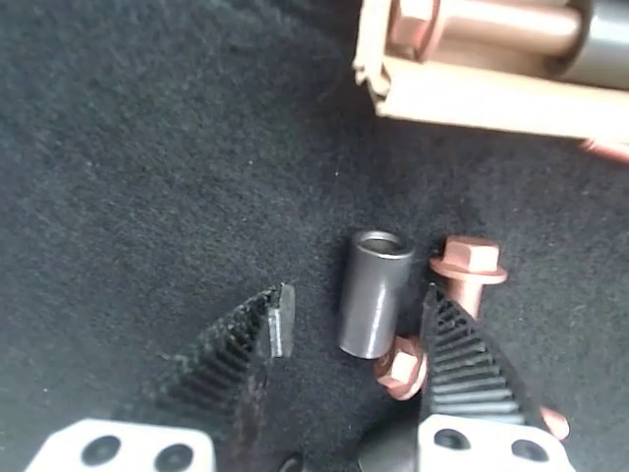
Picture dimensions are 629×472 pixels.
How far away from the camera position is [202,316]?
0.143m

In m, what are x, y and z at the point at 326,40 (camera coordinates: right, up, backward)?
(0.004, 0.047, -0.111)

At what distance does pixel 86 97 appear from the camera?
119mm

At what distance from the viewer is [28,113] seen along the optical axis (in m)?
0.120

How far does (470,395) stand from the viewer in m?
0.090

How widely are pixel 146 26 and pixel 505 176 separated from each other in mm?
100

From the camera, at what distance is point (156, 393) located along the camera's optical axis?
0.285 feet

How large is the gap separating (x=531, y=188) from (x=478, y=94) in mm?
44

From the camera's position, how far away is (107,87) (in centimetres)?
11.7

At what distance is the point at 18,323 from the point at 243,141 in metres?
0.098

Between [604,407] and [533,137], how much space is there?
101 mm

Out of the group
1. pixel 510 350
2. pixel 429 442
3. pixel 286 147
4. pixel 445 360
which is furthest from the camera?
pixel 510 350

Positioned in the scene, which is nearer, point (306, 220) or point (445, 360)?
point (445, 360)

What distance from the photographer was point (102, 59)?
0.115 meters

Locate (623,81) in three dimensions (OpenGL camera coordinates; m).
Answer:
(0.073, 0.034, -0.103)

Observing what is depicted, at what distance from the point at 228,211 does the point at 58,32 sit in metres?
0.062

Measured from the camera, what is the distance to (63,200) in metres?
0.129

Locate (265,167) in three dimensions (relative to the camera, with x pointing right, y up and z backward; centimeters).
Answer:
(-1.2, 1.7, -12.3)

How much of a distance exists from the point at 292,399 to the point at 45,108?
118 mm

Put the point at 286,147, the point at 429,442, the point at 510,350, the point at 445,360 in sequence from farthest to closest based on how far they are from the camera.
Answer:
the point at 510,350, the point at 286,147, the point at 445,360, the point at 429,442

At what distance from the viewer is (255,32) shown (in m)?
0.111

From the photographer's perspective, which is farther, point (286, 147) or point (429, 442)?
point (286, 147)

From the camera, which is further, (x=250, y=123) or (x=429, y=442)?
(x=250, y=123)
